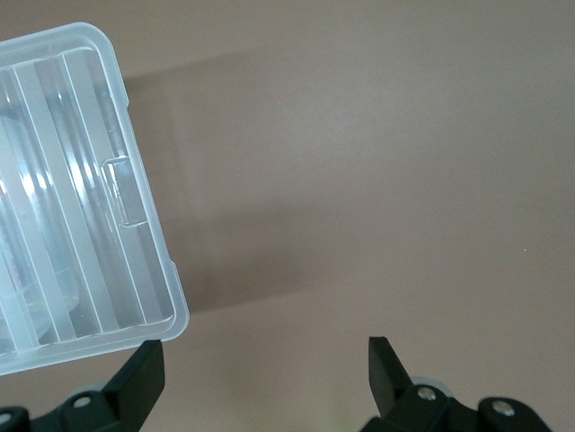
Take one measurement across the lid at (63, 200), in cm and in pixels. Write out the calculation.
True span ~ 39.8 cm
Edges: (28, 36), (96, 354)
Span in the image = sqrt((96 - 28)**2 + (354 - 36)**2) = 325 px
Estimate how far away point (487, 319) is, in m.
0.622
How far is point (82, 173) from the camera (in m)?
0.516
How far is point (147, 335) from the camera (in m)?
0.470
